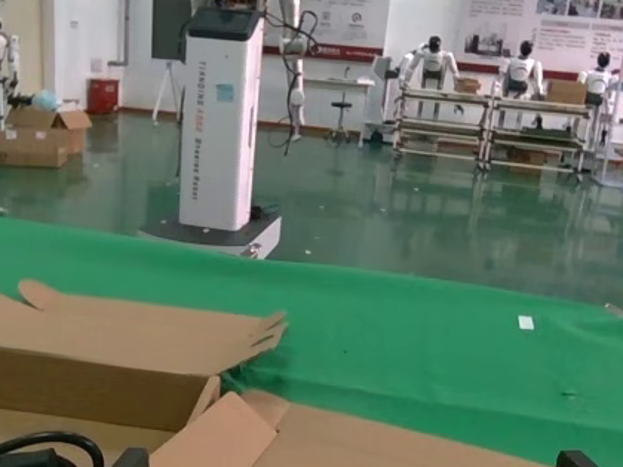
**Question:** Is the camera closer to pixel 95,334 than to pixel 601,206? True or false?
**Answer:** True.

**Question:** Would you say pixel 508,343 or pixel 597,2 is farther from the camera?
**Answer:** Pixel 597,2.

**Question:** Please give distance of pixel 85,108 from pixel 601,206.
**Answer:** Roughly 18.4 feet.

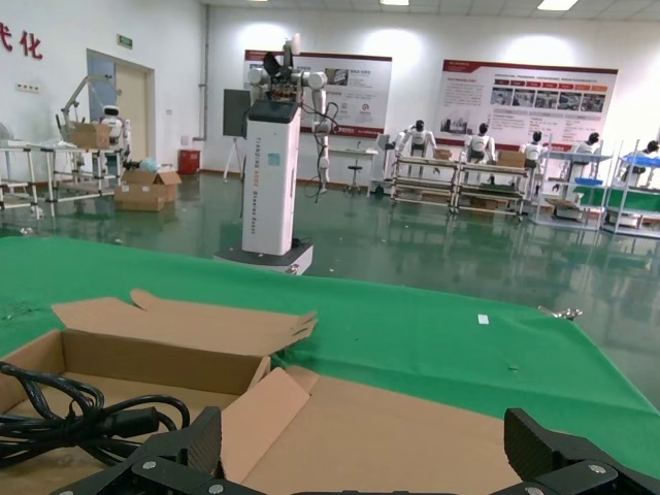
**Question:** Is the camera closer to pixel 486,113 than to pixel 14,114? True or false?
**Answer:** False.

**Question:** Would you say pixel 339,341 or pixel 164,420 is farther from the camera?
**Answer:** Pixel 339,341.

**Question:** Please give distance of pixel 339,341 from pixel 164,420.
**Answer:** Roughly 0.9 feet.

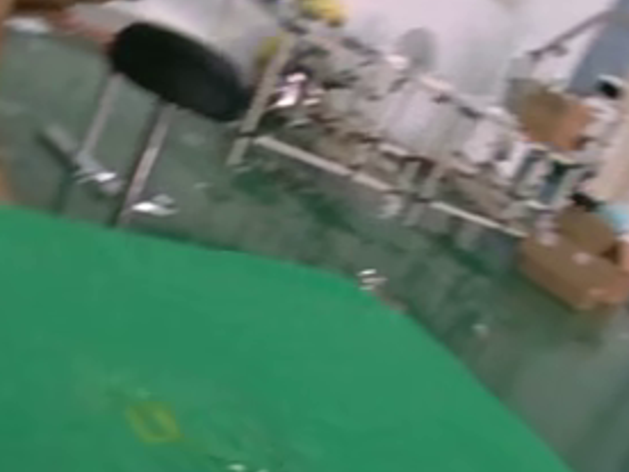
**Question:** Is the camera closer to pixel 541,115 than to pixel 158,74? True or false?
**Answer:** False.

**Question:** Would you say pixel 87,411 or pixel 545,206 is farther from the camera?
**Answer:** Pixel 545,206.

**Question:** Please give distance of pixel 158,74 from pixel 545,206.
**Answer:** Roughly 12.5 feet.

